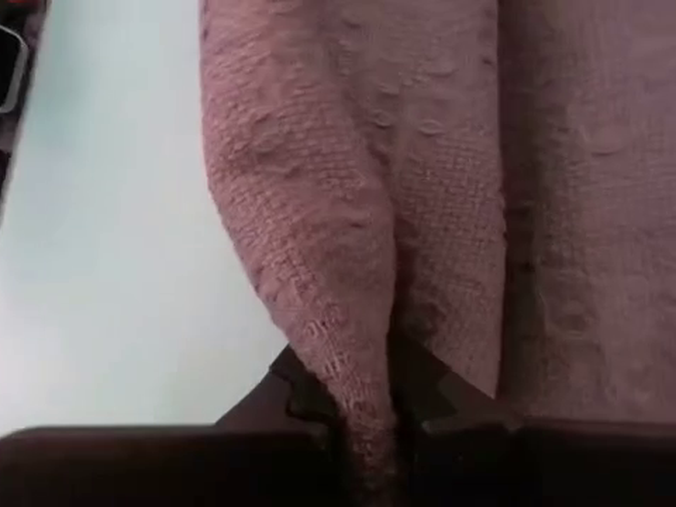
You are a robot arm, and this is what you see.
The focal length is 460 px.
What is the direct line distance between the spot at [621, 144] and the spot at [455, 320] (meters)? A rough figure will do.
Just about 0.06 meters.

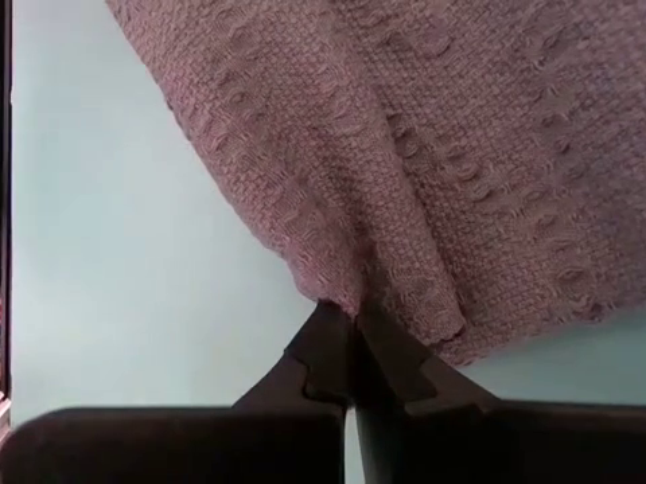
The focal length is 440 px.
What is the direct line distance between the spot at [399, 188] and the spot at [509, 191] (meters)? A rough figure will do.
Just about 0.03 meters.

